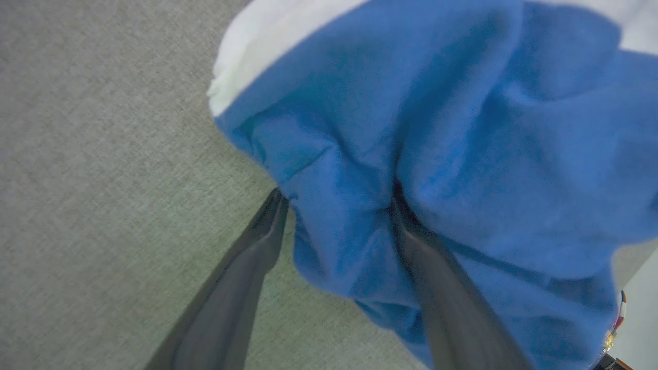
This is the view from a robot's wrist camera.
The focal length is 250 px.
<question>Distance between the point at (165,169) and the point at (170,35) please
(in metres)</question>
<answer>About 0.050m.</answer>
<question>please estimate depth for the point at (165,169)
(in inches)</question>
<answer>Close to 3.8in.</answer>
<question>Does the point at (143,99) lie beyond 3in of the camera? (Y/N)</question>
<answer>Y</answer>
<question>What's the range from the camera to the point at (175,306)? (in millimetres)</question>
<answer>103mm.</answer>
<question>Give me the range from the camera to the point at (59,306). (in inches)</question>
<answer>That's 3.9in.</answer>
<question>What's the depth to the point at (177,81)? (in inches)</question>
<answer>I'd say 3.6in.</answer>
